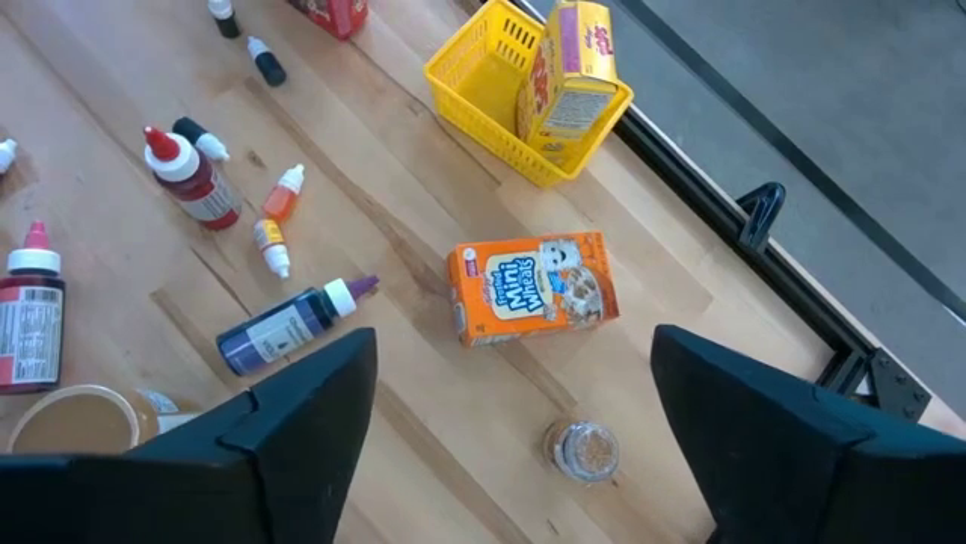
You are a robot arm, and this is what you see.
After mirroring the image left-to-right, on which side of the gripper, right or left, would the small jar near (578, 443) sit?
left
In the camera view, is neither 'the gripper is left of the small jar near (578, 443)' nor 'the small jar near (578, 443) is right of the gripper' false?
yes
